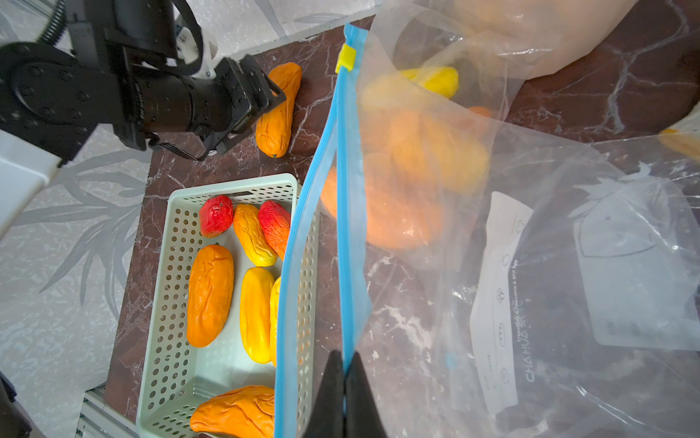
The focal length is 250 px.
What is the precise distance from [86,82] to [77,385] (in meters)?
0.70

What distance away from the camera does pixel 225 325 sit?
41.9cm

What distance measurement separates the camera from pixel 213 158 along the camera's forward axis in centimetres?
51.0

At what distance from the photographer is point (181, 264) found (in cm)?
41.4

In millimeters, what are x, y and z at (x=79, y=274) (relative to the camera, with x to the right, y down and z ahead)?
(-580, 111, 541)

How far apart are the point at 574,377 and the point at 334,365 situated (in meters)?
0.29

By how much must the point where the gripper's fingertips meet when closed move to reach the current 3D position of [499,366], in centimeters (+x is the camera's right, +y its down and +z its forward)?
(16.7, 9.4, 16.5)

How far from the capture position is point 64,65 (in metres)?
0.17

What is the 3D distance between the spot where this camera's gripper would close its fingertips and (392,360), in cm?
24.7

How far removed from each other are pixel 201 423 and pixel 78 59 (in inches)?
15.67

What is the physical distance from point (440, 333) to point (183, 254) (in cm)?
41.2

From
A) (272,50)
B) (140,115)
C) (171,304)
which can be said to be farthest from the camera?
(272,50)

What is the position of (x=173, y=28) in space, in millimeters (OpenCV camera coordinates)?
(-155, -164, 225)

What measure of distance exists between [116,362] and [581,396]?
31.07 inches

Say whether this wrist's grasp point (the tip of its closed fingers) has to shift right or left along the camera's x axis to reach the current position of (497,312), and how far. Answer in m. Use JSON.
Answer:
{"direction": "right", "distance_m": 0.170}

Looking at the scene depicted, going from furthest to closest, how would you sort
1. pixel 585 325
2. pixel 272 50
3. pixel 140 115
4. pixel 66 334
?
pixel 66 334, pixel 272 50, pixel 585 325, pixel 140 115

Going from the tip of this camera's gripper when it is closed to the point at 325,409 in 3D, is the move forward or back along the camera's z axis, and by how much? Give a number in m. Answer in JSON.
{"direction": "back", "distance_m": 0.029}

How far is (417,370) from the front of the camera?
293 millimetres

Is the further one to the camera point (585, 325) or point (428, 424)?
point (428, 424)

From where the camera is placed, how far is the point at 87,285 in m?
0.56

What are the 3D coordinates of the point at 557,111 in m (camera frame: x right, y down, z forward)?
(0.246, -0.116, 0.280)

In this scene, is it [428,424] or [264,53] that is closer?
[428,424]

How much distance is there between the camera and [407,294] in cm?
31.2

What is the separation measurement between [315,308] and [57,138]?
0.30 m

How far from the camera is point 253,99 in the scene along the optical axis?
302mm

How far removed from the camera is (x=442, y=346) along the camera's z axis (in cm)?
28.5
